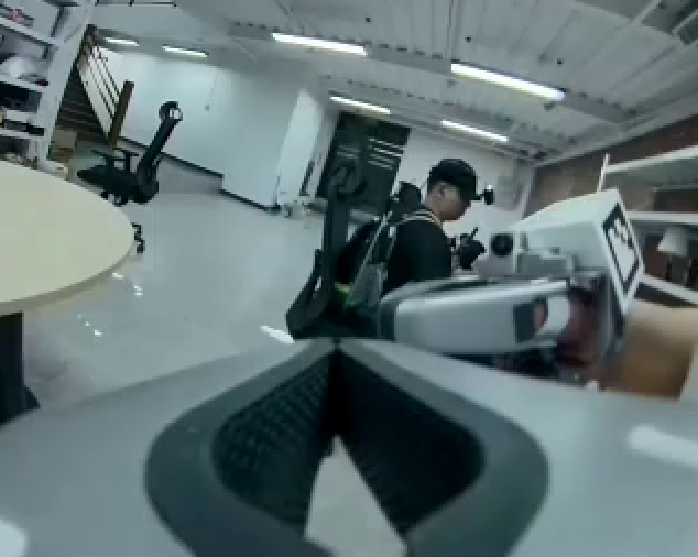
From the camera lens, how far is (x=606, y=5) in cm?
143.9

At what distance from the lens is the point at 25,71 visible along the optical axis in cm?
157.2

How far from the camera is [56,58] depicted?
74.65 inches

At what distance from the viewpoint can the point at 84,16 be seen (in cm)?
178.4
